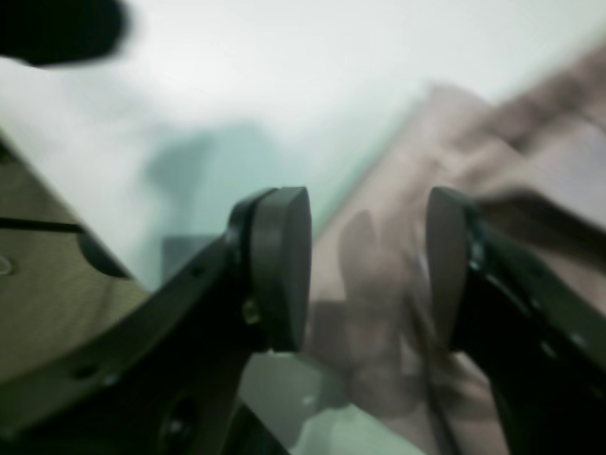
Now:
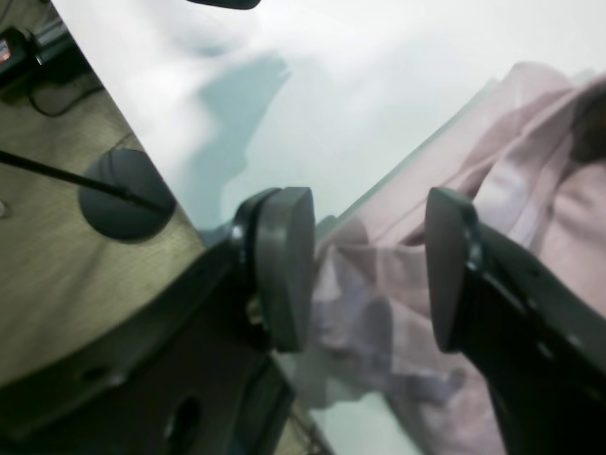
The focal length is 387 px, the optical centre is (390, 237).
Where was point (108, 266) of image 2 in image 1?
[119, 303]
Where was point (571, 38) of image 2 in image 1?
[477, 42]
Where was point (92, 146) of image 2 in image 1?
hidden
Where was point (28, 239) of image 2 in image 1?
[38, 290]
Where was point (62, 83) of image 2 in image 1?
hidden
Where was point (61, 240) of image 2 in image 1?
[70, 286]
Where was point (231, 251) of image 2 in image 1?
on the gripper
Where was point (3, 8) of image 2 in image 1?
out of view
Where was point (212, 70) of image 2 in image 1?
[133, 138]
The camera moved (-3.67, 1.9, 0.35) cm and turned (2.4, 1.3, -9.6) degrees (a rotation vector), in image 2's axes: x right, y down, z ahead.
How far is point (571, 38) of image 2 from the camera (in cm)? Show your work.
In image 1: (477, 42)
Lens distortion: small
With the camera's turn undone = (477, 42) rotated by (-2.4, -1.3, 9.6) degrees = (495, 79)
Parallax in x = 495 - 571 = -76 px
Pixels from centre = 495 - 390 = 105 px
Depth = (focal length * move right - pixels from centre * move ahead) / parallax = (387 * (-3.67) - 105 * 0.35) / (-76) = (-1420.29 - 36.75) / (-76) = -1457.04 / (-76) = 19.2 cm
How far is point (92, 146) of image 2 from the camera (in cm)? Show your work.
In image 1: hidden, so can't triangulate
Estimated depth ~ 110.3 cm
